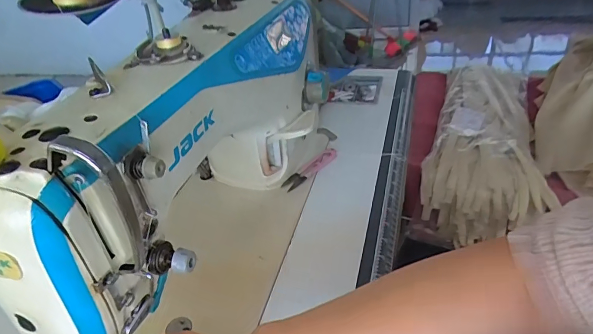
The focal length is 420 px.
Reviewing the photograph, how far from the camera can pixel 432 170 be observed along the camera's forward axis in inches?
32.03

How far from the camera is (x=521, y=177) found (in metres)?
0.779

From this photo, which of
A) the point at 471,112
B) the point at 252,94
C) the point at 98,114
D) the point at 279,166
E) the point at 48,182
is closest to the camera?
the point at 48,182

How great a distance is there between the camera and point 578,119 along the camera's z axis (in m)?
0.813

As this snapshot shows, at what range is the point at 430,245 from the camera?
2.733 ft

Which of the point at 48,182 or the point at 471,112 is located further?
the point at 471,112

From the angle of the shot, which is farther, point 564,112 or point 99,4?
point 564,112

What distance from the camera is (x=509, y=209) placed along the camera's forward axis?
757 mm

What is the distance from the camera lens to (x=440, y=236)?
2.785 feet

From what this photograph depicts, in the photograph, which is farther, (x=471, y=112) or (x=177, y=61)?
(x=471, y=112)

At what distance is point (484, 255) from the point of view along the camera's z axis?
31.2 cm

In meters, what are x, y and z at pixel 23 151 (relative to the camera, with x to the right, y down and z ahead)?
(-0.163, -0.009, 0.249)

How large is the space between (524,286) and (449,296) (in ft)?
0.165

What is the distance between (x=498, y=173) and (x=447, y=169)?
8.9cm

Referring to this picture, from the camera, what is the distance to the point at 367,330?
0.288m

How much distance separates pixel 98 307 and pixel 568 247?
0.306 m

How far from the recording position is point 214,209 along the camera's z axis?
0.514m

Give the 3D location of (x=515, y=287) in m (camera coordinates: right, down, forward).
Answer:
(0.153, 0.084, 0.290)

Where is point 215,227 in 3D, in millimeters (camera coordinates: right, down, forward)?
(-95, 71, 485)

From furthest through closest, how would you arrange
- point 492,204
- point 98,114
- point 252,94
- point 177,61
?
point 492,204, point 252,94, point 177,61, point 98,114

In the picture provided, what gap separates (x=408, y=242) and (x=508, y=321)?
55.3 cm

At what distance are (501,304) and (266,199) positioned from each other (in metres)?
0.315

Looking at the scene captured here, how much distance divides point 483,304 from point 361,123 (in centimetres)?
41.2
